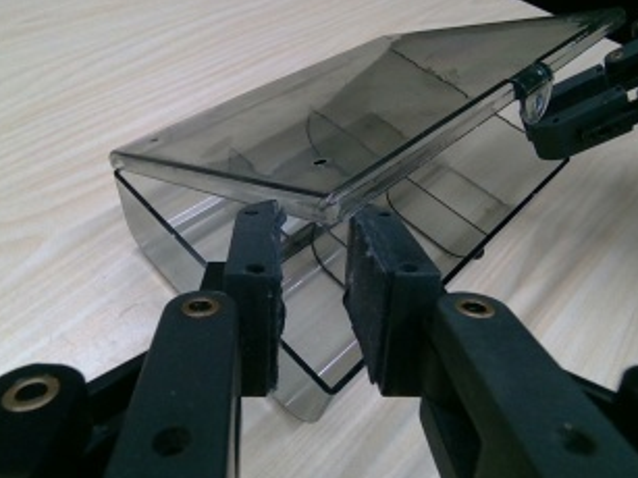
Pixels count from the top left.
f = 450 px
By my estimate, point (632, 142) is 13.4 inches from the camera.
Point (215, 25) appears at a camera distance of 13.7 inches.
Comparing point (491, 167) with point (227, 240), the object at greater depth is point (491, 167).
By my estimate, point (603, 161) is 12.6 inches from the camera.
Looking through the camera, point (464, 227) is about 10.0 inches away.
Point (483, 198) has a depth from the camera of 10.7 inches.
